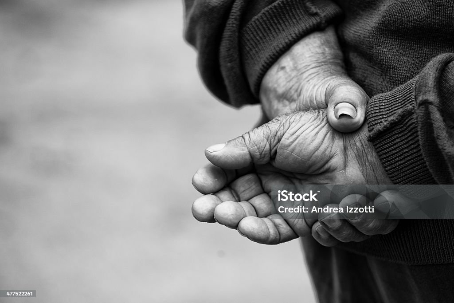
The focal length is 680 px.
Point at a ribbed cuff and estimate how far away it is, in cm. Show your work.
Position in the image: (398, 135)
Opposite edges: (388, 92), (410, 183)
Span in the image = √((410 − 388)² + (183 − 92)²) = 94 px
Real span ≈ 8.5 cm
Depth = focal length × real span / span in the image = 680 × 8.5 / 94 = 61.5 cm
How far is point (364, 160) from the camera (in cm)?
65.4
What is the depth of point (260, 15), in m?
0.73
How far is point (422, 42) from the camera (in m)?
0.65
